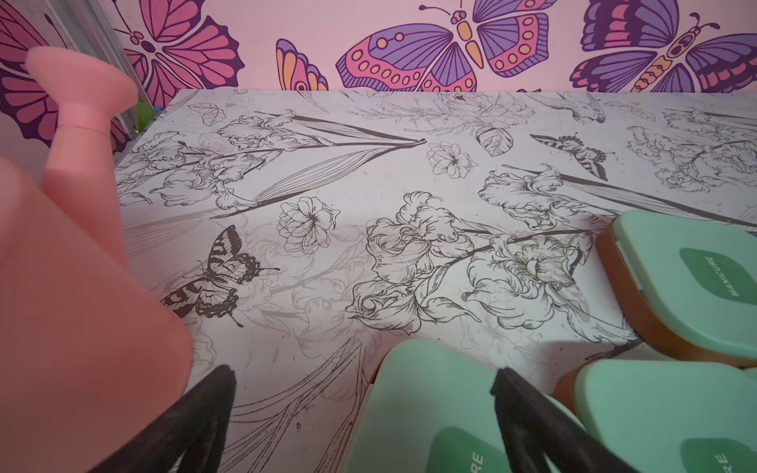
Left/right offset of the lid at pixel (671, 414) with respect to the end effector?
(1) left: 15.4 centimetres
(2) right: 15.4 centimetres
2
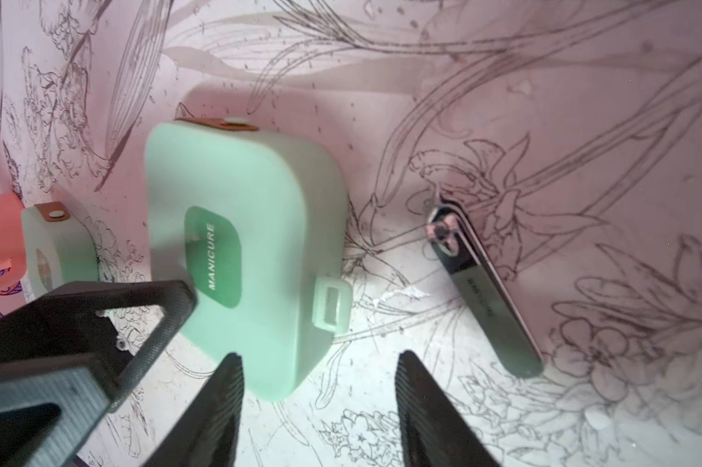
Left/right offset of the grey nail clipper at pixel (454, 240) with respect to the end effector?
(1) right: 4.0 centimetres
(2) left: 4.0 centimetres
1
